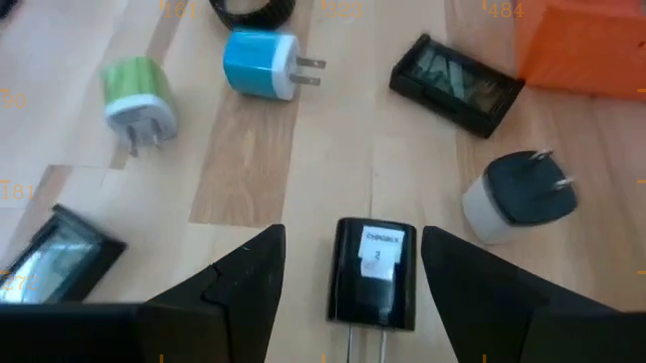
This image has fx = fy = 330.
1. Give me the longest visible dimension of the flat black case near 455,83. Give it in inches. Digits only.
2.4
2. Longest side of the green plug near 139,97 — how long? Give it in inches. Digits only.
1.7
